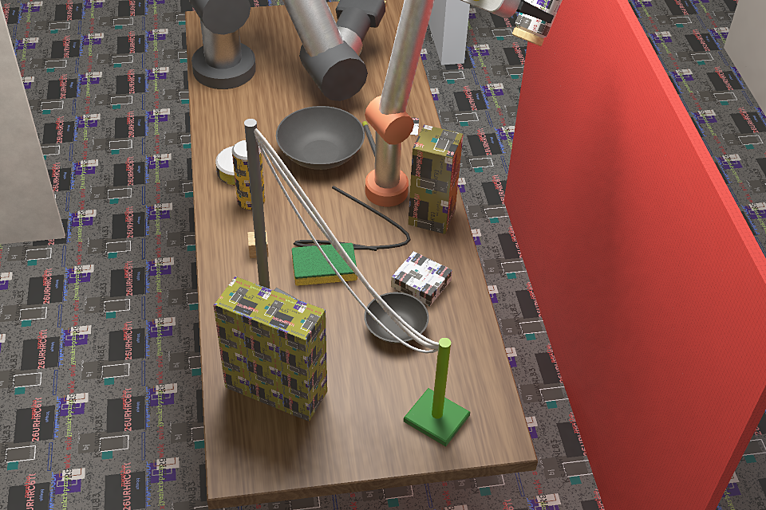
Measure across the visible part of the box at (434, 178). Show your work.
Real size: about 8.3 cm
Edges: (411, 176), (457, 181)
Size in the image = sqrt((457 - 411)^2 + (181 - 176)^2) = 46 px
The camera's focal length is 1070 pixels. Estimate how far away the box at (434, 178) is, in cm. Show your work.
Distance = focal length * real size / size in the image = 1070 * 8.3 / 46 = 193.1 cm
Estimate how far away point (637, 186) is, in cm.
200.8
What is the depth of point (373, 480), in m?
1.62
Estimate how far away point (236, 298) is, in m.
1.59
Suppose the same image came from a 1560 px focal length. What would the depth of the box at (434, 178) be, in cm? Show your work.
Distance = focal length * real size / size in the image = 1560 * 8.3 / 46 = 281.5 cm
